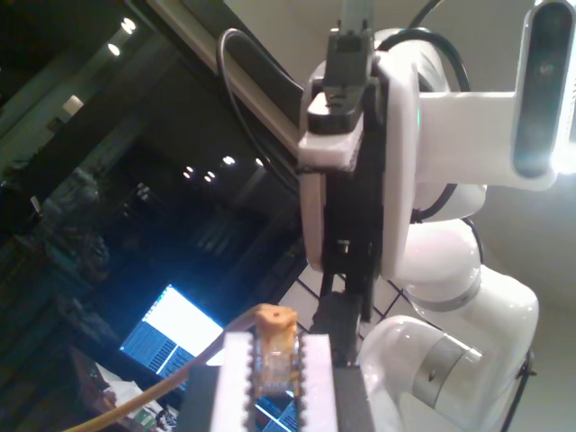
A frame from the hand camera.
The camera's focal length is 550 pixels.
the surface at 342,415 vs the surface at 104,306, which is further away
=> From the camera's viewpoint, the farther of the surface at 342,415 and the surface at 104,306 is the surface at 104,306.
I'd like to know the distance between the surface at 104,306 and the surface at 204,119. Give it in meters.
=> Taking depth into account, the surface at 104,306 and the surface at 204,119 are 1.19 metres apart.
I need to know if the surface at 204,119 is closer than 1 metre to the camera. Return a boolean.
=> False
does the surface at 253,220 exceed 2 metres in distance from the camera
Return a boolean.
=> True
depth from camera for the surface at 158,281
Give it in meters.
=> The photo places the surface at 158,281 at a depth of 3.18 metres.
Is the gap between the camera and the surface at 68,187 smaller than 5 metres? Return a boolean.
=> True
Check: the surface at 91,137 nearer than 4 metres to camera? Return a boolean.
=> True
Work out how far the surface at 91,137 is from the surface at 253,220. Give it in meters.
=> As the crow flies, the surface at 91,137 to the surface at 253,220 is 1.06 metres.
